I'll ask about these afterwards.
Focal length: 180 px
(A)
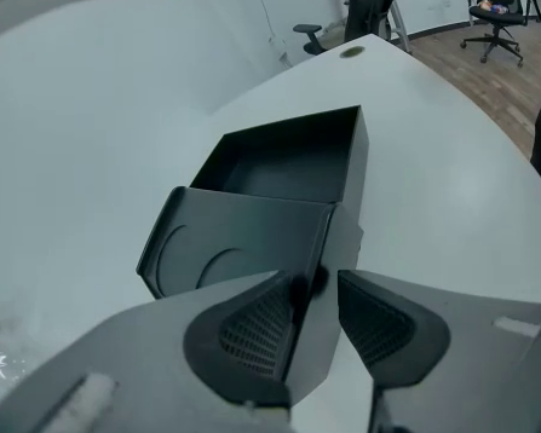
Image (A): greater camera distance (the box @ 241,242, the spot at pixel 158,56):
the spot at pixel 158,56
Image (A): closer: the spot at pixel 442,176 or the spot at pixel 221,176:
the spot at pixel 442,176
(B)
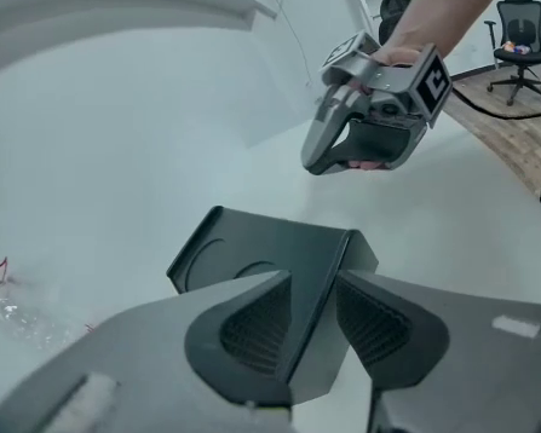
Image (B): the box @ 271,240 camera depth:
178 millimeters
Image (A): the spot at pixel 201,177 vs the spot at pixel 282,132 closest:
the spot at pixel 282,132
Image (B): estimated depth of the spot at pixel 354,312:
94 millimeters
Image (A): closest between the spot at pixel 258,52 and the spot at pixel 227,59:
the spot at pixel 227,59
